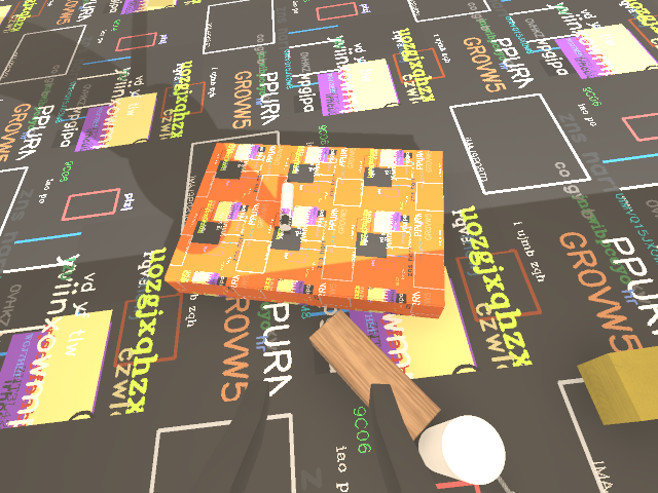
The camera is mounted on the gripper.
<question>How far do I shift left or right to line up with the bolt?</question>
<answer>114 millimeters to the right</answer>
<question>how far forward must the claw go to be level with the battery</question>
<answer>around 173 millimeters</answer>
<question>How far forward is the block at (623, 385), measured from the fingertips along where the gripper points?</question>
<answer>around 50 millimeters</answer>
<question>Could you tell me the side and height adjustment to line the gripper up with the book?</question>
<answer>9 millimeters to the right, 21 millimeters up</answer>
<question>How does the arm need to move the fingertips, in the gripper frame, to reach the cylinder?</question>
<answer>65 millimeters to the right, 29 millimeters down, 2 millimeters back</answer>
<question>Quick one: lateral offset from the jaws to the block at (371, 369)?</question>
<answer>33 millimeters to the right</answer>
